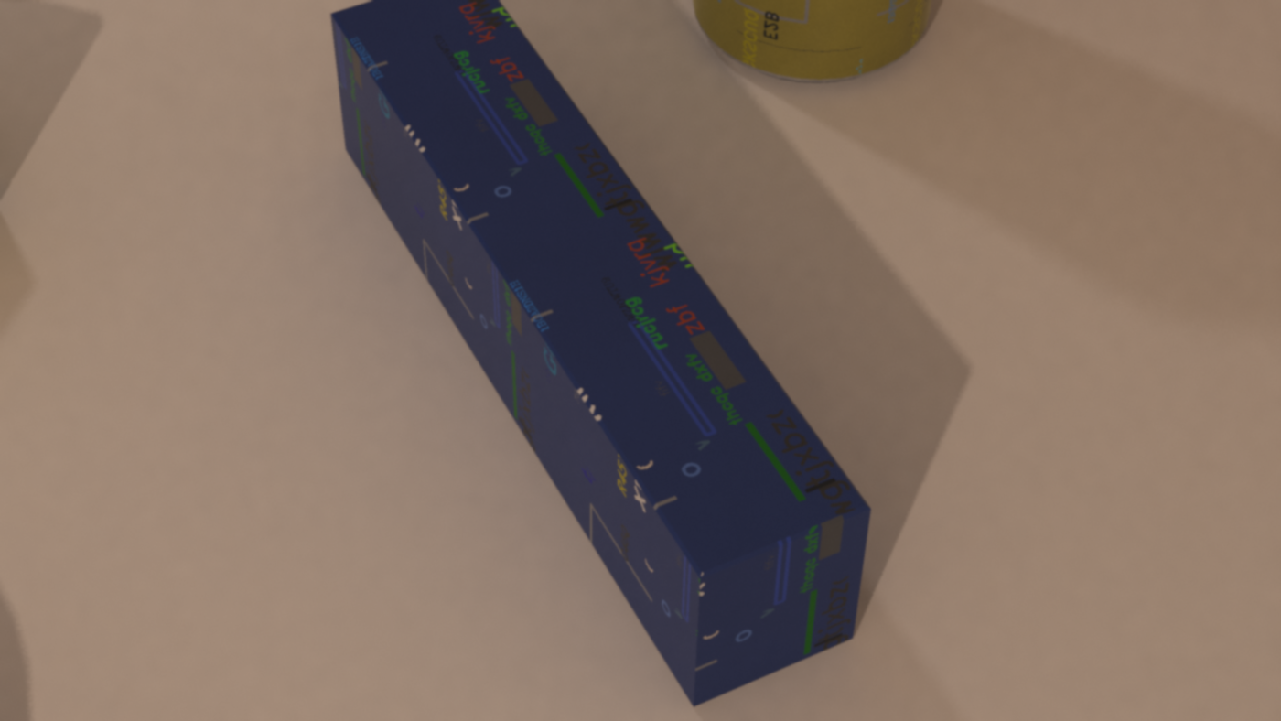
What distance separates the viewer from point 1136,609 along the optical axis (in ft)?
1.712

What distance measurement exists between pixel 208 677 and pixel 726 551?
12.0 centimetres

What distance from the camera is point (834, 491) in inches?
18.98

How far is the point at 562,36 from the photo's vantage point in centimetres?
65.0

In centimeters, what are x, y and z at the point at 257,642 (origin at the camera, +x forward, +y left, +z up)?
(51.3, 8.4, -6.2)

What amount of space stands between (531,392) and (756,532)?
3.20 inches

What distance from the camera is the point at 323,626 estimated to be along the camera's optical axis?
20.32 inches

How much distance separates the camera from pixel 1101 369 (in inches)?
22.43

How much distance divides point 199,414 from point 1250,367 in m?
0.254

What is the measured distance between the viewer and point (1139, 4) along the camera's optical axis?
2.172 feet

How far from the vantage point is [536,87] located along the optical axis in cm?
56.4

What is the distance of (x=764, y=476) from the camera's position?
485 mm

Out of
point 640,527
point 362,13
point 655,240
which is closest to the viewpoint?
point 640,527

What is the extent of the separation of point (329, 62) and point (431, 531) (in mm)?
165

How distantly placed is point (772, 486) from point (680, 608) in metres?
0.032

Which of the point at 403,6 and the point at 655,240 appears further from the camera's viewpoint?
the point at 403,6

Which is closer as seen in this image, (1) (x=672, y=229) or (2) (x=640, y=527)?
(2) (x=640, y=527)

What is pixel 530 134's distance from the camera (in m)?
0.553

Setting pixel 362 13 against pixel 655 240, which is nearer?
pixel 655 240

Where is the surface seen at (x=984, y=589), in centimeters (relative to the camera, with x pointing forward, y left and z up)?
(52.5, -7.7, -5.1)

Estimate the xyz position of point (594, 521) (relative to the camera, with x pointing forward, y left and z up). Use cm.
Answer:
(52.3, 1.0, -3.6)

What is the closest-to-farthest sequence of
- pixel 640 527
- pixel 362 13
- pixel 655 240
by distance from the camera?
pixel 640 527
pixel 655 240
pixel 362 13

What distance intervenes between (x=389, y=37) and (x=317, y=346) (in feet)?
0.256
